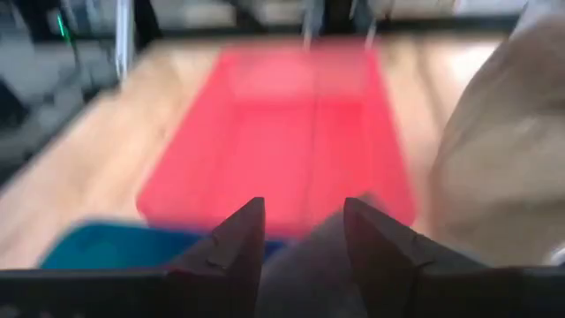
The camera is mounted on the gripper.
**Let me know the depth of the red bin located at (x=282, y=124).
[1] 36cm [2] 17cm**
[1]

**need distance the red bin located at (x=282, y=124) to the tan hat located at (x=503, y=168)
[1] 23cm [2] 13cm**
[1]

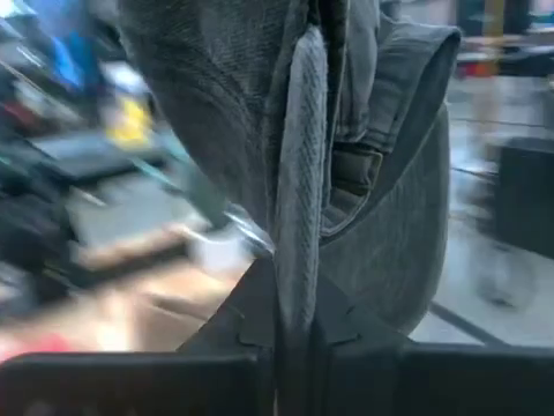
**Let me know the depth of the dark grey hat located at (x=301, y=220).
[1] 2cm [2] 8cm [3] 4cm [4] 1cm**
[2]

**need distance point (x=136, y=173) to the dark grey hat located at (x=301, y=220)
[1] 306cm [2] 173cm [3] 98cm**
[3]

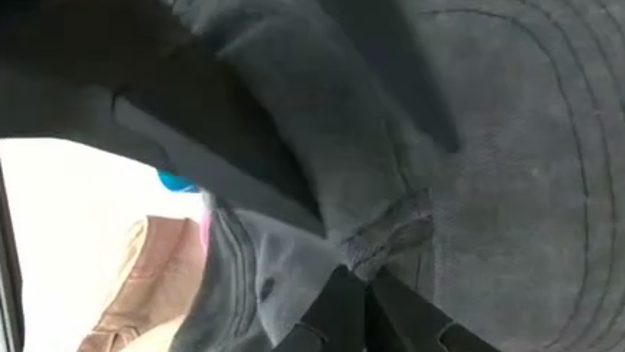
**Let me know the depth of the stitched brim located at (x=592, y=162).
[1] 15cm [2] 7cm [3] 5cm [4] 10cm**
[4]

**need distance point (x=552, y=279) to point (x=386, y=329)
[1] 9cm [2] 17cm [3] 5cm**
[3]

